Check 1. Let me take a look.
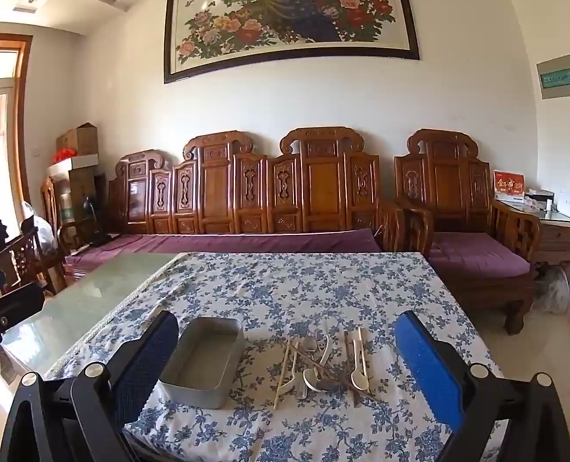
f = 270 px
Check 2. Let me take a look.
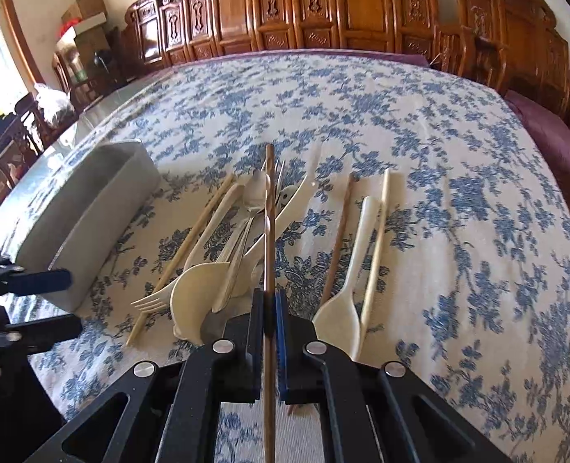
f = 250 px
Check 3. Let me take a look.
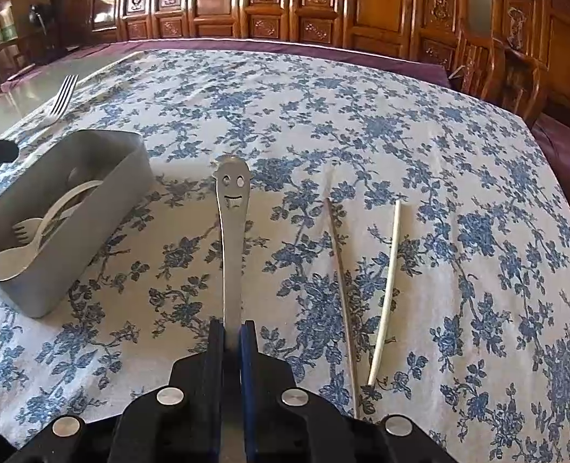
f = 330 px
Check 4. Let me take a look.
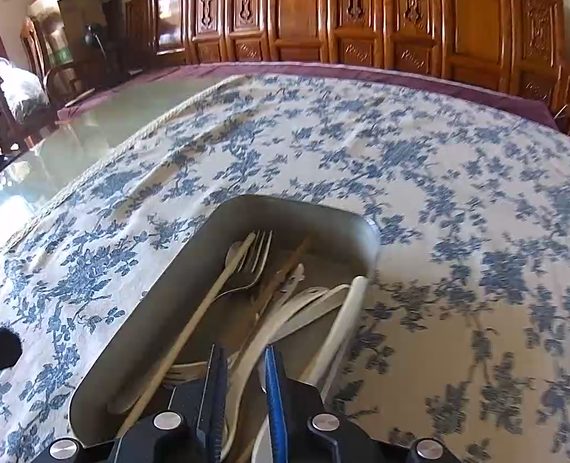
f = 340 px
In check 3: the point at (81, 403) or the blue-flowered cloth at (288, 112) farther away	The blue-flowered cloth at (288, 112)
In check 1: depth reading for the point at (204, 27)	5 feet
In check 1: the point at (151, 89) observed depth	6 feet
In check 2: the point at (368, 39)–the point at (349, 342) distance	4 feet
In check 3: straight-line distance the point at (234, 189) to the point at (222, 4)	5 feet
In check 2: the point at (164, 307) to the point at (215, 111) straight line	1 foot
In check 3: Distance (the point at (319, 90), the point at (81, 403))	2 feet
